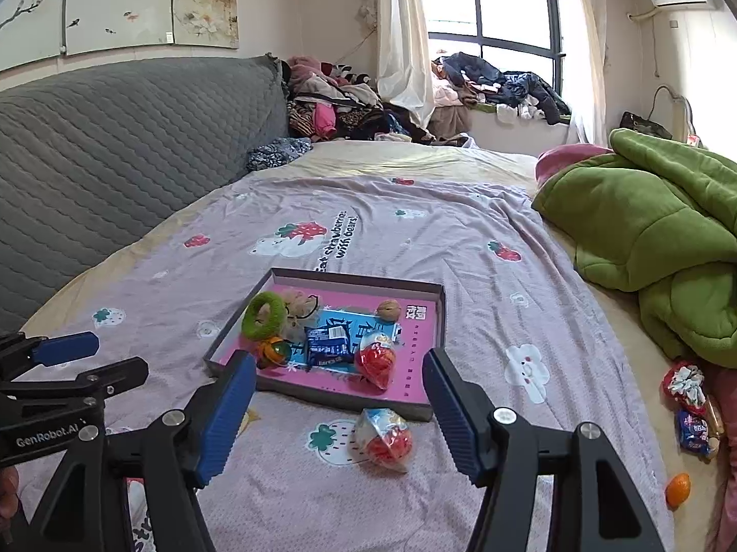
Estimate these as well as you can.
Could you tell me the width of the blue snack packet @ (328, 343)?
Roughly 0.054 m
